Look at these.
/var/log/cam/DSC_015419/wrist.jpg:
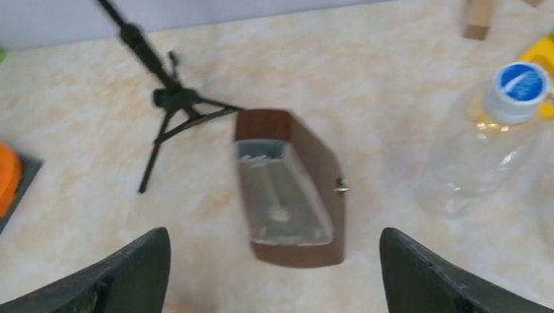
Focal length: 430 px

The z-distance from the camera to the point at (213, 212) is 47.3 centimeters.
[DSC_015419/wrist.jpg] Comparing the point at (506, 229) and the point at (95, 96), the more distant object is the point at (95, 96).
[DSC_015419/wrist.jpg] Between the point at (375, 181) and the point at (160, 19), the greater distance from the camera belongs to the point at (160, 19).
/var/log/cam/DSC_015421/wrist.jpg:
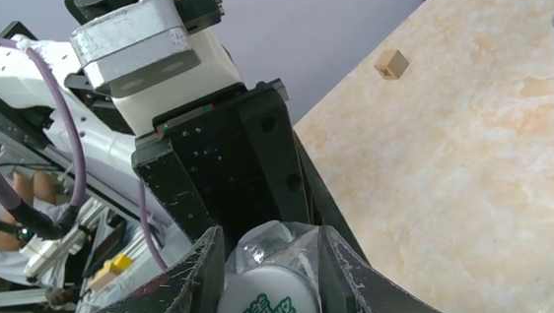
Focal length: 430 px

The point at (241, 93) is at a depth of 21.4 centimeters.
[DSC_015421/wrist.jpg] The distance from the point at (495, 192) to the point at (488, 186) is 1.1 centimeters.
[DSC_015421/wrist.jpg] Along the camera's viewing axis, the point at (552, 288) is 30.1 centimeters out.
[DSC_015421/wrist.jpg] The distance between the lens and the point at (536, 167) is 37.1 centimeters.
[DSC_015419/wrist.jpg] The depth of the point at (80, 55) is 60.6 centimeters.
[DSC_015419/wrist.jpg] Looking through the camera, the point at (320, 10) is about 55.9 centimeters away.
